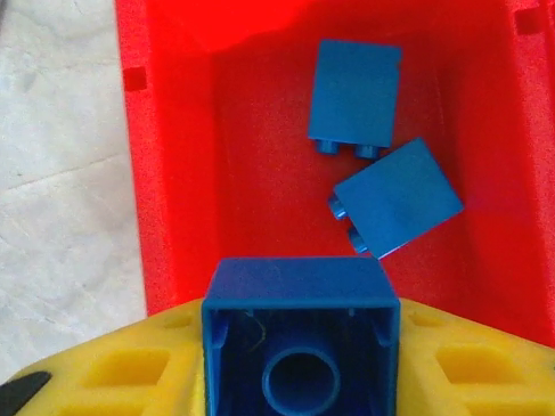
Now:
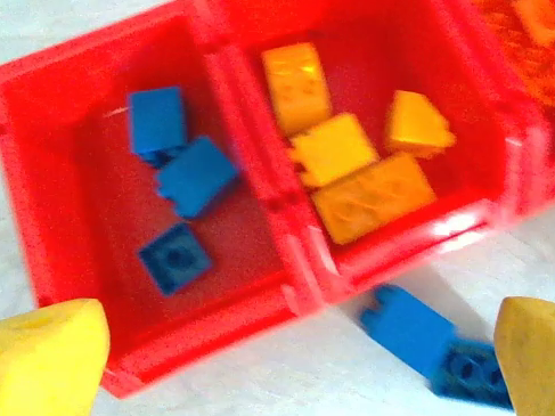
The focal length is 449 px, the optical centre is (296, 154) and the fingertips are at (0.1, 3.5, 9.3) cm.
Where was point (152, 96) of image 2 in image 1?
[355, 54]
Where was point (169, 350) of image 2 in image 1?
out of view
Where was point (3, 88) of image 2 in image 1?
[149, 1]
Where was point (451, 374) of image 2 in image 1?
out of view
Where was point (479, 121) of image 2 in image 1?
out of view
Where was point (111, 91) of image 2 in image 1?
[290, 27]
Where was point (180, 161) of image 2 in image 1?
[378, 171]
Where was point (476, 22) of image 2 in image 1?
out of view
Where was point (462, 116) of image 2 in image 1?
out of view
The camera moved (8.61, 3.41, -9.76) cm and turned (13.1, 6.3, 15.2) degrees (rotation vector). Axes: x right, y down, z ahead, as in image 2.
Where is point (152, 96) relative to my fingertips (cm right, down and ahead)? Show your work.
In image 1: (355, 54)
Lens distortion: small
With the camera's turn undone = (355, 54) rotated by (-13.1, -6.3, -15.2) degrees = (291, 152)
Parallax in x = 291 - 152 = 139 px
Pixels from centre = 291 - 296 = -5 px
Depth = (focal length * move right - pixels from centre * move ahead) / parallax = (449 * 8.61 - (-5) * (-9.76)) / 139 = (3865.89 - 48.8) / 139 = 3817.09 / 139 = 27.5 cm
Right of the camera = (x - centre x) * depth / focal length = (152 - 296) * 27.5 / 449 = -8.8 cm
Down from the camera = (y - centre y) * depth / focal length = (96 - 154) * 27.5 / 449 = -3.6 cm
From the fingertips = (right, down, depth) - fingertips = (-8.8, -3.6, 27.5) - (0.1, 3.5, 9.3) = (-8.9, -7.1, 18.2) cm
Between the fingers? no
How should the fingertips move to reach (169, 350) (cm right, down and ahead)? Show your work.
In image 1: out of view, so can't triangulate
Depth ~ 22.9 cm
Right of the camera ~ -6.6 cm
Down from the camera ~ 10.1 cm
From the fingertips = (right, down, depth) - fingertips = (-6.6, 10.1, 22.9) - (0.1, 3.5, 9.3) = (-6.7, 6.6, 13.6) cm
Between the fingers? no
